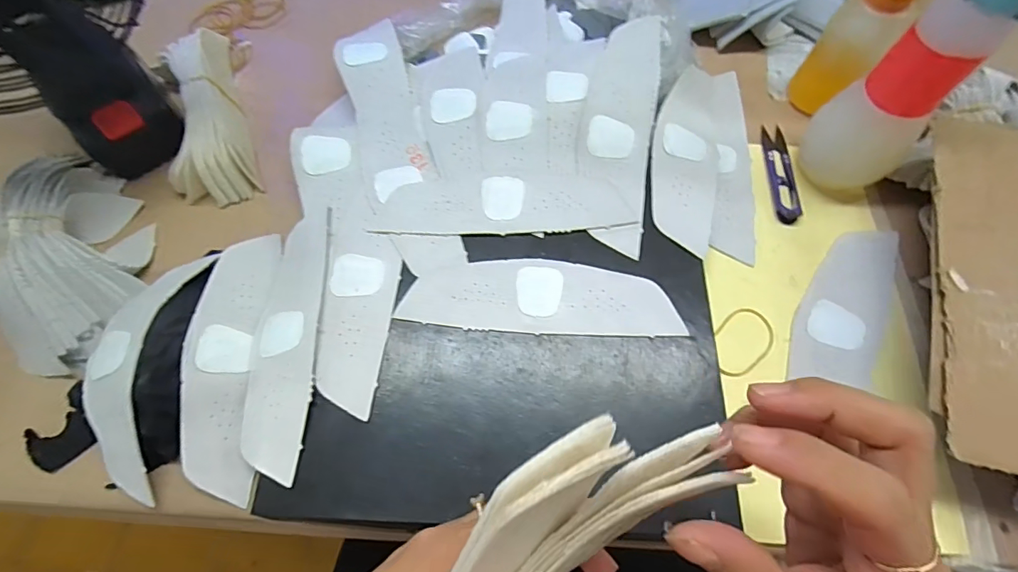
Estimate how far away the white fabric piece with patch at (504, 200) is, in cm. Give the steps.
Edge pixels: (374, 215), (635, 215)
Actual size ≈ 20.6 cm
Apparent size = 635 - 374 = 261 px
Focal length ≈ 470 px
Distance = focal length · actual size / apparent size = 470 · 20.6 / 261 = 37.1 cm
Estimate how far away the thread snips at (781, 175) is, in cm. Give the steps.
Edge pixels: (765, 126), (787, 225)
Actual size ≈ 8.7 cm
Apparent size = √((787 - 765)² + (225 - 126)²) = 101 px
Distance = focal length · actual size / apparent size = 470 · 8.7 / 101 = 40.5 cm
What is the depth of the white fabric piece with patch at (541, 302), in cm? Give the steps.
Edge pixels: (393, 313), (683, 321)
Actual size ≈ 21.0 cm
Apparent size = √((683 - 393)² + (321 - 313)²) = 290 px
Distance = focal length · actual size / apparent size = 470 · 21.0 / 290 = 34.0 cm
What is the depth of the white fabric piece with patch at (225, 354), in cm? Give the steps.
Edge pixels: (245, 240), (212, 496)
Actual size ≈ 18.6 cm
Apparent size = √((245 - 212)² + (496 - 240)²) = 258 px
Distance = focal length · actual size / apparent size = 470 · 18.6 / 258 = 33.9 cm
